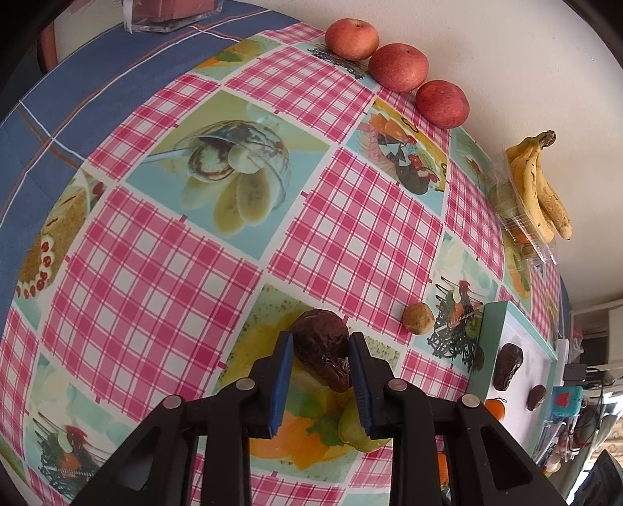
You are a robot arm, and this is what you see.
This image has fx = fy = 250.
I'd like the distance from the camera to the dark wrinkled date located at 322,345. Use cm. Digits only.
Answer:
12.0
distance from camera to the spot at pixel 173,342? Use cm. Digits only.
Answer:
11.6
Who's farther from the camera here, the green fruit located at 355,431 or the spot at pixel 226,166?
Answer:
spot at pixel 226,166
